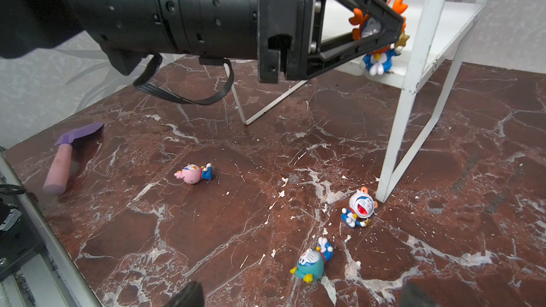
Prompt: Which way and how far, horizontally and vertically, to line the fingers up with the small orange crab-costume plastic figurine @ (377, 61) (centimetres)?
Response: 6.8 centimeters right, 7.7 centimeters up

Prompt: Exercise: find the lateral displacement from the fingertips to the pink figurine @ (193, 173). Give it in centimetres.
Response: 15.4 centimeters left

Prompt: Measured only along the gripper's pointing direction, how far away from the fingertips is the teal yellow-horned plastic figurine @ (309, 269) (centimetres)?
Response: 9.5 centimeters

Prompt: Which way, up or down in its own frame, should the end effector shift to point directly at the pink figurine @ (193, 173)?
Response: down

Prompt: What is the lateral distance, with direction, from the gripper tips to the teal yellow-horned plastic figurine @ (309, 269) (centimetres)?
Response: 1.4 centimeters right

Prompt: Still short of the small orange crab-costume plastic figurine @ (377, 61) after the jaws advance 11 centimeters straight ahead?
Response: yep

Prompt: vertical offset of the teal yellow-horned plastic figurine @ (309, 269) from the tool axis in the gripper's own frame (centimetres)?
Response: 10.3 centimeters down

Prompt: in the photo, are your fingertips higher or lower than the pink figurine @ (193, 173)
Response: lower

